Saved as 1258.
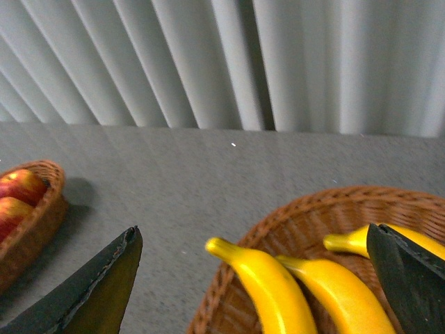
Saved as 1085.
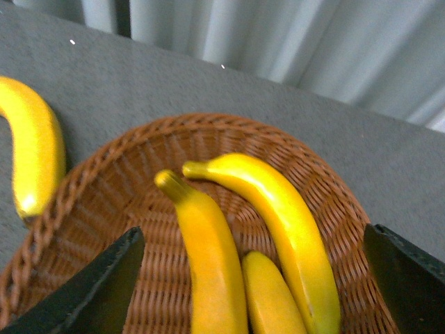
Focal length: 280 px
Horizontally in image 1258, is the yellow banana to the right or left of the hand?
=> right
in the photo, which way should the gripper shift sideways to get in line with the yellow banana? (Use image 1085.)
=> left
